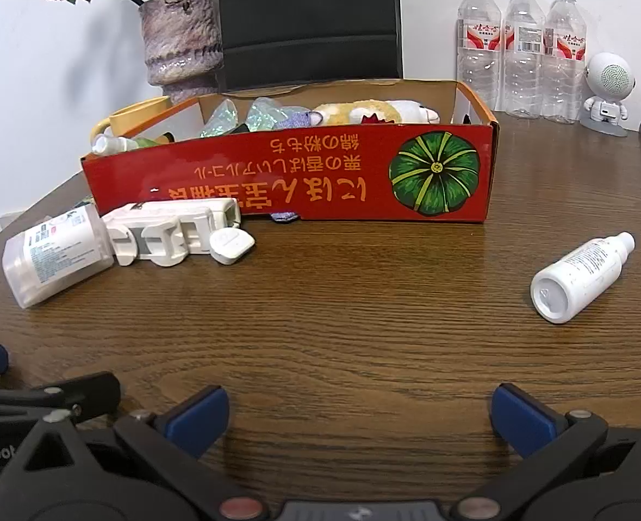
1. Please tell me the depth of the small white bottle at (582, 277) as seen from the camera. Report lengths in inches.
6.5in.
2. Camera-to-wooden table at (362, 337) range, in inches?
7.4in.
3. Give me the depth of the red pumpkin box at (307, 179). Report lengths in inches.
10.7in.
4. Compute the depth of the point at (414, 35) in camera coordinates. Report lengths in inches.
22.1in.
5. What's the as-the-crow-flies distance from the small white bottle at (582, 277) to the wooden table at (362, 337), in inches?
4.4in.
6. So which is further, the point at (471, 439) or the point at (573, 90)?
The point at (573, 90).
